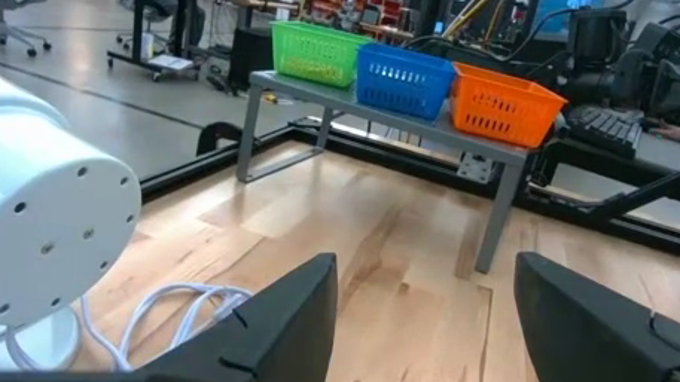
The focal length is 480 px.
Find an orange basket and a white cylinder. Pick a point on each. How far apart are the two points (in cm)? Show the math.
Orange basket: at (506, 109), depth: about 50.1 cm
White cylinder: at (23, 202), depth: about 20.0 cm
Difference across the image: about 29.0 cm
Depth difference = 50.1 - 20.0 = 30.1 cm
Straight-line distance = sqrt(difference across the image^2 + depth difference^2) = sqrt(29.0^2 + 30.1^2) = 41.8 cm
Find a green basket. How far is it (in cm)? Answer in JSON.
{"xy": [314, 49], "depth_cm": 56.4}
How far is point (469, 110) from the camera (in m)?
0.509
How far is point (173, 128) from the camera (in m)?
3.369
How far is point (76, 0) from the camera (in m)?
4.658
